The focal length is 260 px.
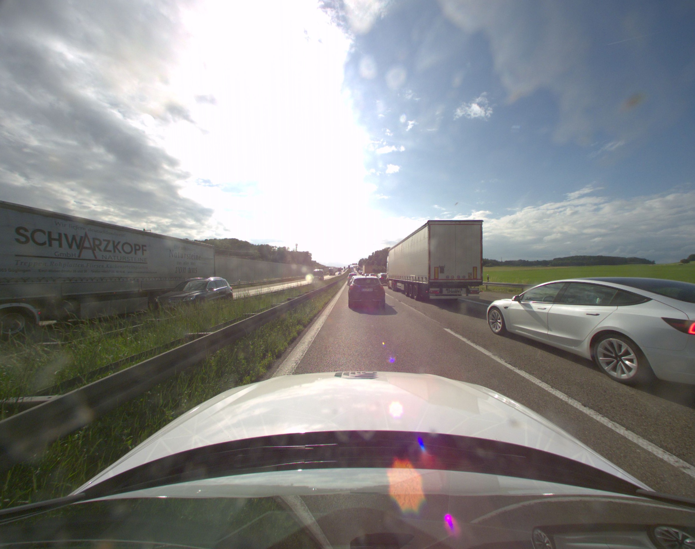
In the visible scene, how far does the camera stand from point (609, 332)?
148 inches

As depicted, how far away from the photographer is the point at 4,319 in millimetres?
7549

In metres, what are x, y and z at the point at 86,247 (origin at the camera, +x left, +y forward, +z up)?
(10.13, 9.89, 0.96)

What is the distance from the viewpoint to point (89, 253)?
32.9 ft

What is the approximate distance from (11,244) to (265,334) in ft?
29.2

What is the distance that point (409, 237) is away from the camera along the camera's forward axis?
650 inches

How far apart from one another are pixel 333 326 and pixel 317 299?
18.1 ft

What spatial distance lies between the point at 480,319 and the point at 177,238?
639 inches

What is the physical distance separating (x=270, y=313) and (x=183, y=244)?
1268 centimetres

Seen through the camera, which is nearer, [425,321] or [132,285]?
[425,321]

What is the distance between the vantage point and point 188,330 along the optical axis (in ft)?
12.5

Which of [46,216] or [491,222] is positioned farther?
[491,222]

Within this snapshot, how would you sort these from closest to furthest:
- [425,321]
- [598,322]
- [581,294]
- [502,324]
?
1. [598,322]
2. [581,294]
3. [502,324]
4. [425,321]

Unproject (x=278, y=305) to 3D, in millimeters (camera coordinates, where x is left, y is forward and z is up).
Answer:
(2086, 7398, -904)

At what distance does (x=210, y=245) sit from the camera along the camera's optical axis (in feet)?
61.1

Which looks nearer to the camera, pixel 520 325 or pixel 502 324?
pixel 520 325

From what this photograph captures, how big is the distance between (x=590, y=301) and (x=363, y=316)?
6.40 metres

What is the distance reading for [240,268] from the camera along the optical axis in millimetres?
57428

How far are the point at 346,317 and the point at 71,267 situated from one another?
1006 centimetres

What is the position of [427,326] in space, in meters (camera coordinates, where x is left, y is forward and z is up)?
(-2.19, 7.59, -1.53)

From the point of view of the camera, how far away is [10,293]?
773cm

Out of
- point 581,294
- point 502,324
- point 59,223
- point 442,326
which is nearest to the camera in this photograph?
point 581,294

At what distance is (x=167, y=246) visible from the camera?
14244 mm
